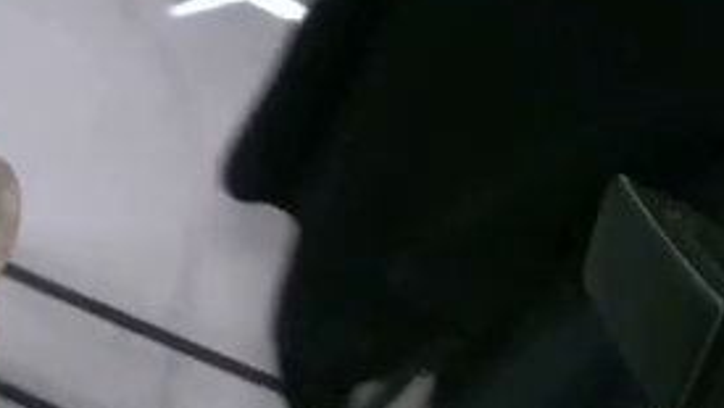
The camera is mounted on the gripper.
Depth to pixel column 238, row 375, please. Answer in m. Return JSON.
Answer:
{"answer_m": 1.15}
From this vantage point, how far off is pixel column 48, row 146, in m? Return JSON.
Answer:
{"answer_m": 1.25}
How far does the camera sit from pixel column 225, row 359, in m? Return JSON.
Answer:
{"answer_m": 1.15}
What depth would a depth sensor at the camera report for pixel column 17, row 146, in m? Return JSON.
Answer:
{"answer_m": 1.23}
Pixel column 238, row 375 and pixel column 82, row 67: distance, in m? Return JSON.
Answer:
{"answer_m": 0.57}
How far from the camera would you say pixel column 225, row 385 is, in m? Return JSON.
Answer:
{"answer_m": 1.14}
Calculate the distance from pixel column 164, row 38 to pixel column 17, row 146. Answer in m. Return JSON.
Answer:
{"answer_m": 0.33}
distance from camera to pixel column 82, row 67, in m? Return JSON.
Answer:
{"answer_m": 1.34}
